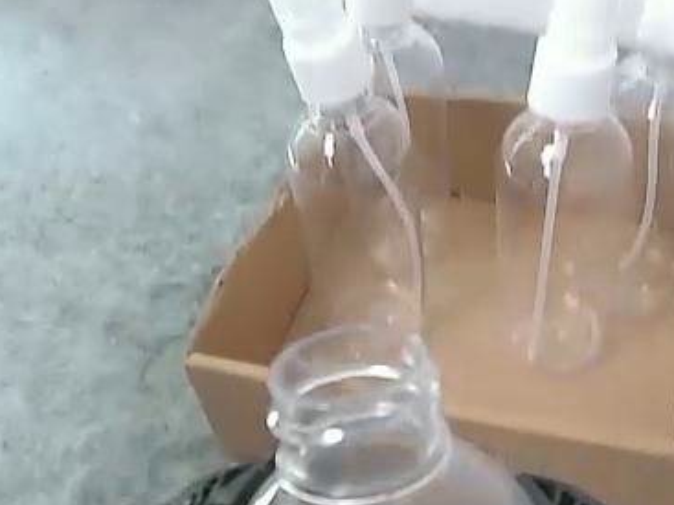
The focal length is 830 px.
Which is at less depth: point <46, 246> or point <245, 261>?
point <245, 261>

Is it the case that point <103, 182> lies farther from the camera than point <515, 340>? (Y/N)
Y

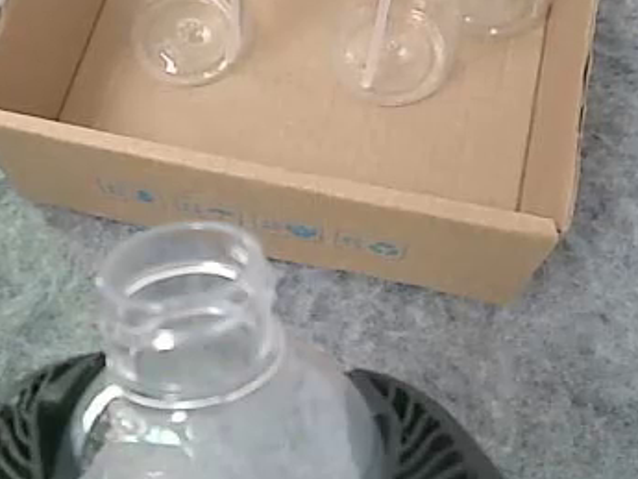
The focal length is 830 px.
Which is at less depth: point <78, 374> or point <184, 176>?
point <78, 374>

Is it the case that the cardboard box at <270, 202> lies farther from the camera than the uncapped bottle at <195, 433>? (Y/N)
Y

